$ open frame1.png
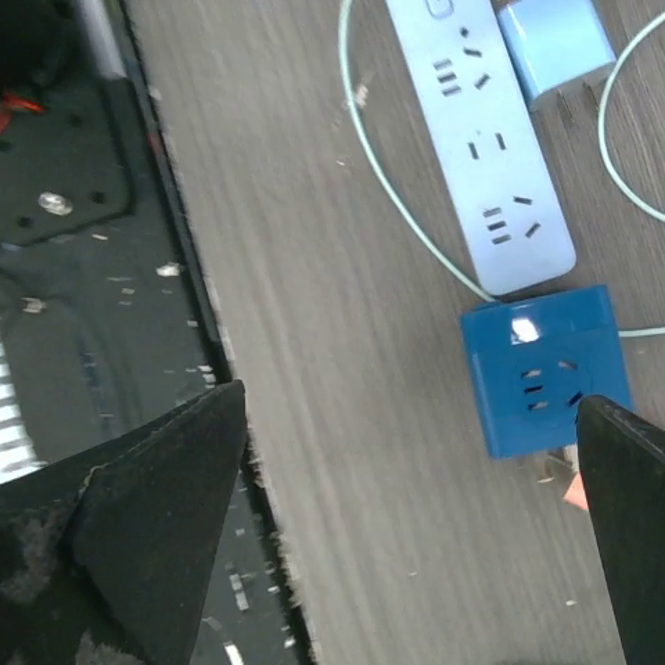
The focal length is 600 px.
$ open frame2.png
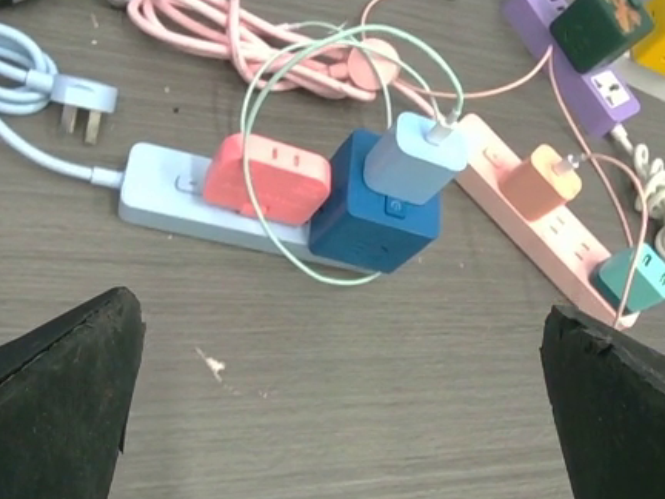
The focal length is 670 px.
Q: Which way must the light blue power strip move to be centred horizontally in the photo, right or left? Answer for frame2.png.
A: right
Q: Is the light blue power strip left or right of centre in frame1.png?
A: right
